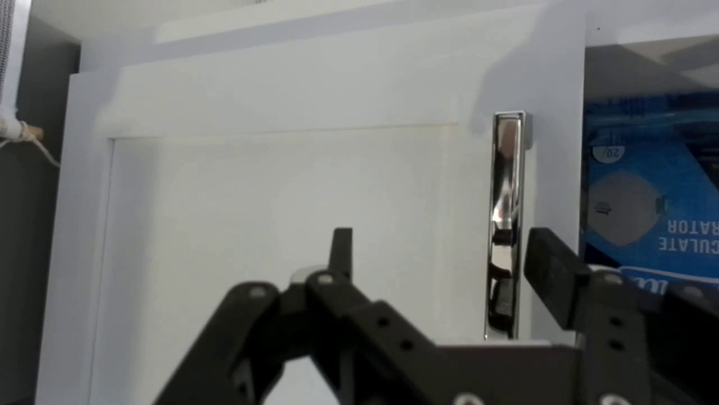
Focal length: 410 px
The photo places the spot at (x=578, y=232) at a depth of 19.1 centimeters.
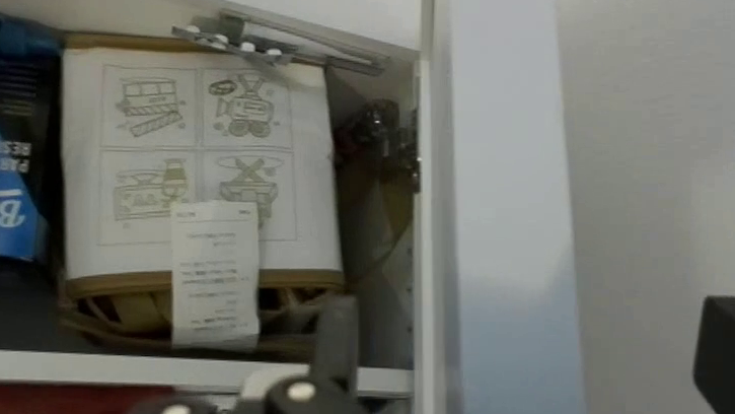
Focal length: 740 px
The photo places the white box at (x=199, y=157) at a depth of 51.4 centimeters.
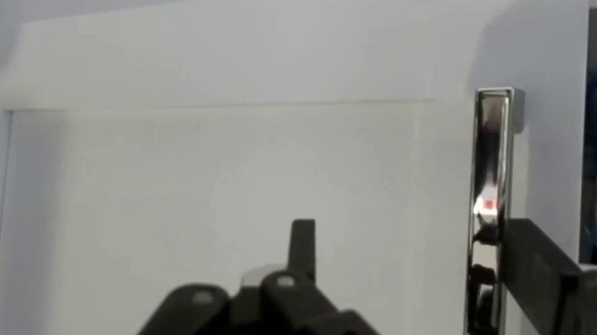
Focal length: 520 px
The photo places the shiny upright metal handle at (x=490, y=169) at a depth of 17.7 centimeters.
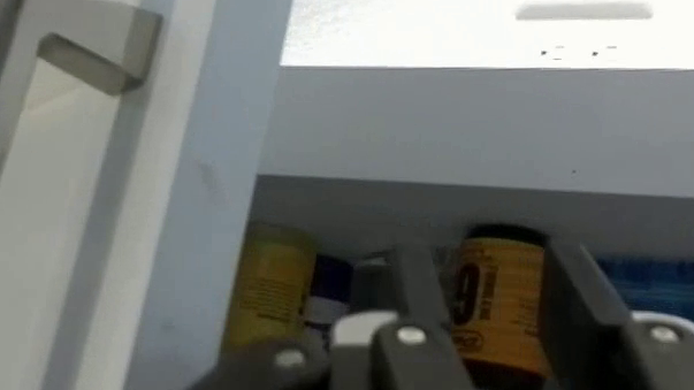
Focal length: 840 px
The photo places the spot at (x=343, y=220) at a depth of 42.3 centimeters.
